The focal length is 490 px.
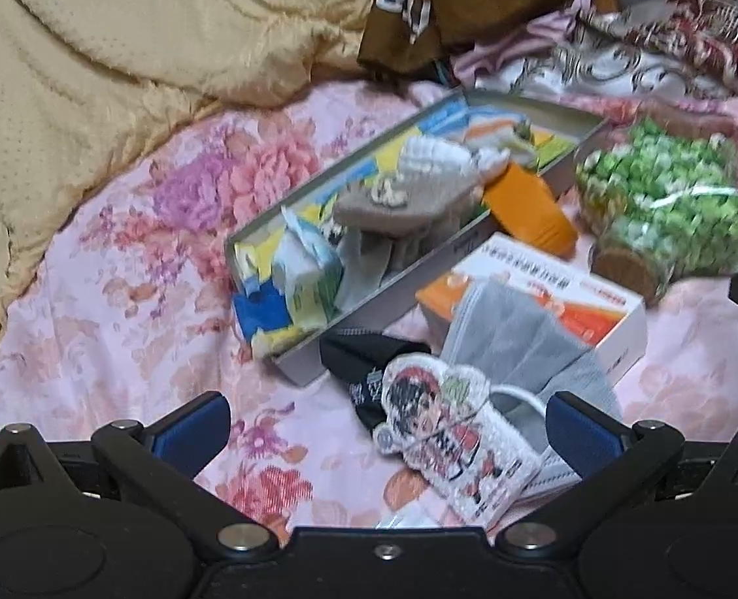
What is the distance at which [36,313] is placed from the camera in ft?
1.714

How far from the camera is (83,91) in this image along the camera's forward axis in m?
0.674

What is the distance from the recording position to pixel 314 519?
256mm

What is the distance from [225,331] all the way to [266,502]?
0.656 ft

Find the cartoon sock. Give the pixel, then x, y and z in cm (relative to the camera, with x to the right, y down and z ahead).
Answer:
[452,443], at (4.0, 7.1, 23.1)

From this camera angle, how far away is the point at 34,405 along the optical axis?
13.98 inches

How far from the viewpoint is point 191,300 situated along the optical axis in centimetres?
46.5

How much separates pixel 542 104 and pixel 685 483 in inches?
18.40

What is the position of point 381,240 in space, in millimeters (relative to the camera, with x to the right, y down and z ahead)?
(9, -45, 371)

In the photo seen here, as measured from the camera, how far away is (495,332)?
24.5cm

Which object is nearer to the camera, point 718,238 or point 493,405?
point 493,405

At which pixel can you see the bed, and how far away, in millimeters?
[121,351], 458 millimeters

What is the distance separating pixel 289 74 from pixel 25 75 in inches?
20.36

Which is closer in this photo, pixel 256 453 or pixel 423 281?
pixel 256 453

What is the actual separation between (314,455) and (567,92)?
483 millimetres

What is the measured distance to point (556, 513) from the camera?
0.065m

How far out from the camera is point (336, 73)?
715 millimetres

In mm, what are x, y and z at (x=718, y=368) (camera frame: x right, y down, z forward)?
(192, 40, 218)

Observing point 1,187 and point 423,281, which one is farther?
point 1,187
